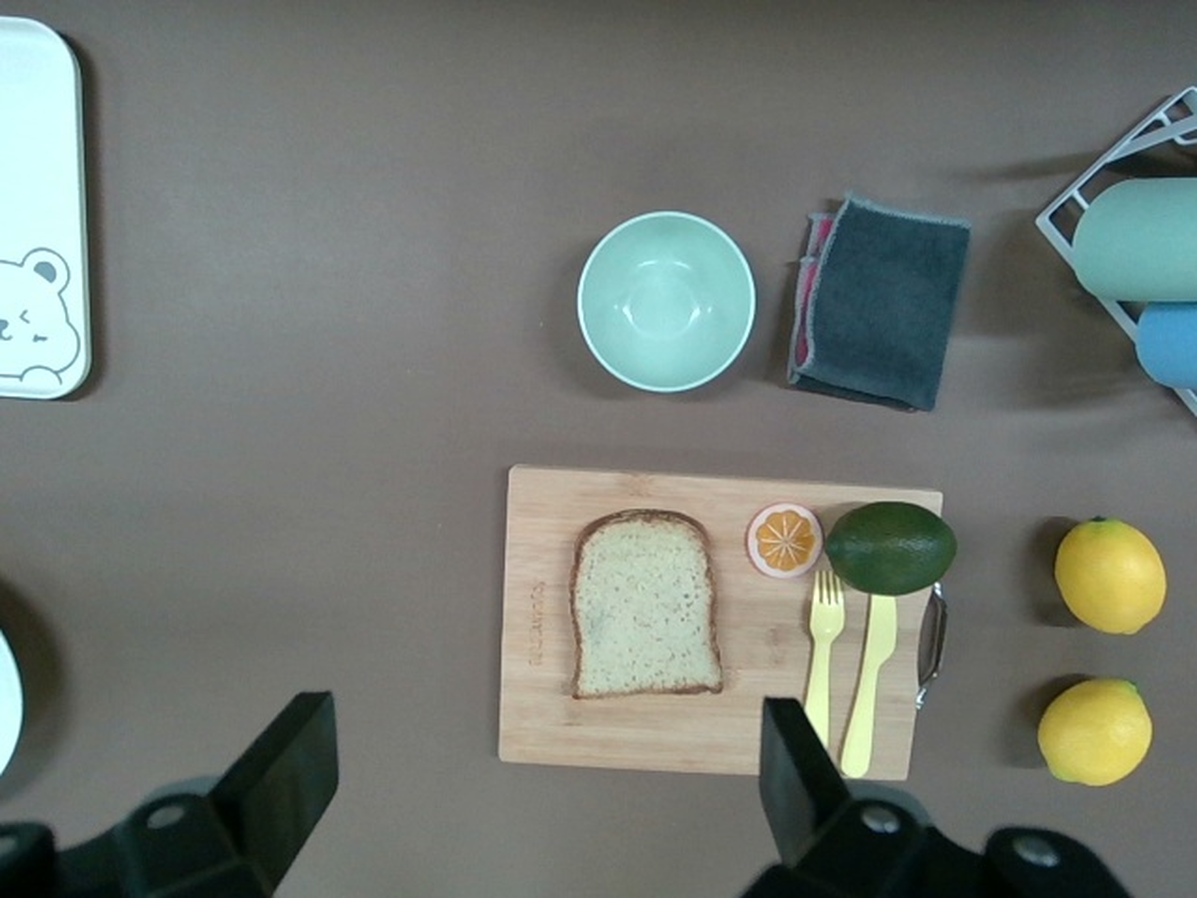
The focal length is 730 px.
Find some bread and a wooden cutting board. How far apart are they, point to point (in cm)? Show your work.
Bread: pixel (642, 584), depth ≈ 55.4 cm
Wooden cutting board: pixel (700, 734), depth ≈ 57.4 cm
Offset across the image ≈ 13.2 cm
Depth offset = 57.4 − 55.4 = 2.0 cm
Total distance = √(offset across the image² + depth offset²) = √(13.2² + 2.0²) = 13.4 cm
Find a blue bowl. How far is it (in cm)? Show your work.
Position in the image: (666, 294)
Opposite edges: (666, 212), (666, 391)
Apparent size = 391 − 212 = 179 px
True size ≈ 12.1 cm
Distance from the camera = focal length × true size / apparent size = 730 × 12.1 / 179 = 49.3 cm
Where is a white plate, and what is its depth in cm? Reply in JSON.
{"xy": [43, 238], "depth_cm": 53.3}
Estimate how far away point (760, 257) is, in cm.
53.8
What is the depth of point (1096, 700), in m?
0.541
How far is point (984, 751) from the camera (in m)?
0.586
